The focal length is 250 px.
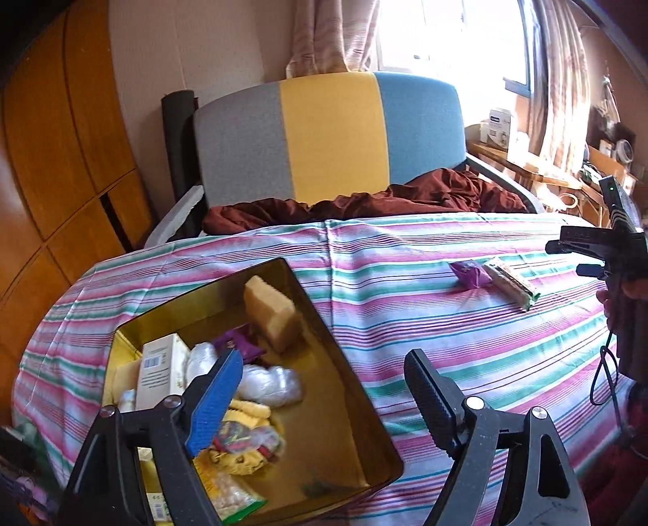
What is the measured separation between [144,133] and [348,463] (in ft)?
5.04

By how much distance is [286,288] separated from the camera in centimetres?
33.7

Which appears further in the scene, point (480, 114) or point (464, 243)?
point (480, 114)

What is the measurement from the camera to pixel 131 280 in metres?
0.43

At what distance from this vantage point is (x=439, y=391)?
3.06 inches

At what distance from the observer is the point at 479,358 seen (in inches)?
8.99

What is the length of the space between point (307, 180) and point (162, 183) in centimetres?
86.2

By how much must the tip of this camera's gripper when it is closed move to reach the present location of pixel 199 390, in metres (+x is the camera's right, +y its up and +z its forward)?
(-0.045, -0.005, -0.052)

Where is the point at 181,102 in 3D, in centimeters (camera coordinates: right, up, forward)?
(-62.7, 80.9, 75.3)

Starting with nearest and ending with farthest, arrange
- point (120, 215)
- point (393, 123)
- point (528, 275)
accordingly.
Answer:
1. point (528, 275)
2. point (393, 123)
3. point (120, 215)

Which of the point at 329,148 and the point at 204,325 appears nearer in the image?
the point at 204,325

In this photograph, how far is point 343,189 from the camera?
3.037 feet

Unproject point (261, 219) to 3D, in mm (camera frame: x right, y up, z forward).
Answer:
(-144, 153, 567)

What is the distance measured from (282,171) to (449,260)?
0.74 m

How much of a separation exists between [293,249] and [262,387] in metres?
0.26

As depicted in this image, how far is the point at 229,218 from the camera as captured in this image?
1.798ft

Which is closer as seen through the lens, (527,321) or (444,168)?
(527,321)

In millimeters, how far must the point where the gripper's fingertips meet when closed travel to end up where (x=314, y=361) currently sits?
137

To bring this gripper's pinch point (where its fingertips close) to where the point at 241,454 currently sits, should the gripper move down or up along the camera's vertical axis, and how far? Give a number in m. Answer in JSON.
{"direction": "down", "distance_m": 0.096}

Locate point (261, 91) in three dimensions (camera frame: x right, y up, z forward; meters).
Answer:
(-0.233, 0.742, 0.729)

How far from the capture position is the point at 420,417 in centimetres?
19.3

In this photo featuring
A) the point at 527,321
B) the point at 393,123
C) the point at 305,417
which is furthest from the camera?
the point at 393,123

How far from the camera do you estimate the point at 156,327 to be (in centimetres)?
29.3

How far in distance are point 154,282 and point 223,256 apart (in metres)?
0.16

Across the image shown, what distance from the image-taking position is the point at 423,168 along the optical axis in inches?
34.40

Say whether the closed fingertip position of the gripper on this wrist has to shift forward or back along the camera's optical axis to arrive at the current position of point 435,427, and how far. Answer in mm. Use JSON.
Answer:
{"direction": "back", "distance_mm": 59}

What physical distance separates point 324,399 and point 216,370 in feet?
0.53
